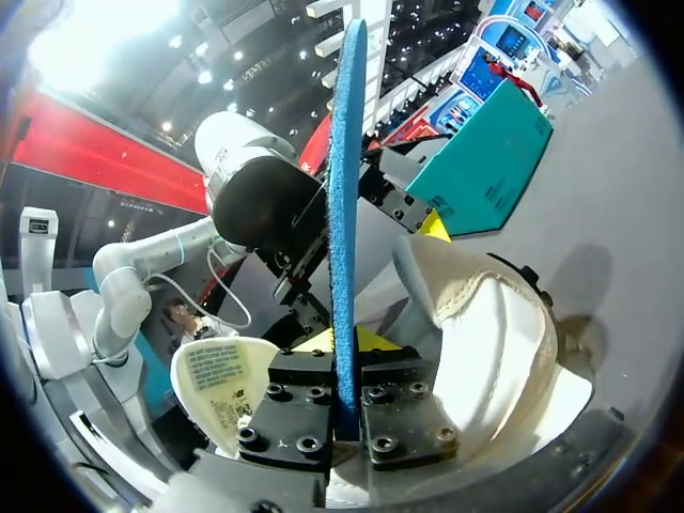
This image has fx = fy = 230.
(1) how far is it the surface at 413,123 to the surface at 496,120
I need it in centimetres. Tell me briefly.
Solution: Between the surface at 413,123 and the surface at 496,120, the distance is 736.8 centimetres.
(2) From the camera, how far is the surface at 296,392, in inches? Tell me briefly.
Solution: From where the picture was taken, the surface at 296,392 is about 2.6 inches away.
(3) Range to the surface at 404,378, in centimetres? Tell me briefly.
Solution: The surface at 404,378 has a depth from the camera of 7.1 centimetres.
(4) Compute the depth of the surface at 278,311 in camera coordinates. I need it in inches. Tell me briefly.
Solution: The surface at 278,311 has a depth from the camera of 101.9 inches.
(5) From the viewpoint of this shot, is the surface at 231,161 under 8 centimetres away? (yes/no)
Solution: no
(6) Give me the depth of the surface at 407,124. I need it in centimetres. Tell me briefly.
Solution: The range from the camera to the surface at 407,124 is 637.2 centimetres.
